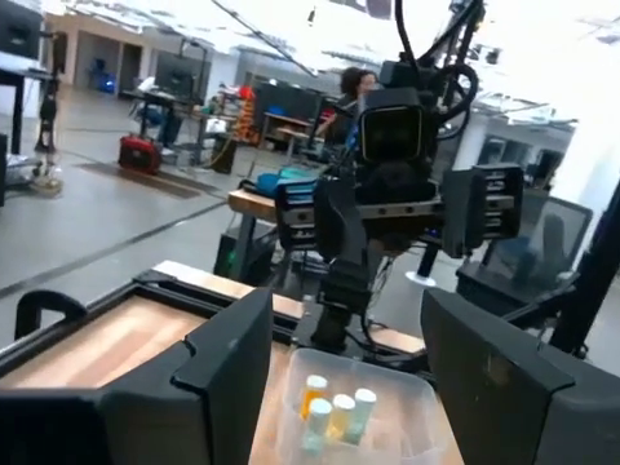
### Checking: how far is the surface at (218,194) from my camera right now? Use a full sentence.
Seen from the camera, the surface at (218,194) lies at a depth of 507 centimeters.

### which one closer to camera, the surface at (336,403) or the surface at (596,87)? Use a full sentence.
Depth-wise, of the surface at (336,403) and the surface at (596,87), the nearer is the surface at (336,403).

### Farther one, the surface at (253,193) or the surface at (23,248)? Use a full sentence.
Of the surface at (253,193) and the surface at (23,248), the more remote from the camera is the surface at (23,248).

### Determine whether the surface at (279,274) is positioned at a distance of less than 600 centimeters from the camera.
Yes

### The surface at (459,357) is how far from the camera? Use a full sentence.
The z-distance from the camera to the surface at (459,357) is 8 centimeters.

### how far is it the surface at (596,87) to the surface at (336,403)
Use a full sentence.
The estimated distance from the surface at (336,403) to the surface at (596,87) is 492 centimeters.

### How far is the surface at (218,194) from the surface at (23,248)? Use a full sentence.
The estimated distance from the surface at (23,248) to the surface at (218,194) is 256 centimeters.

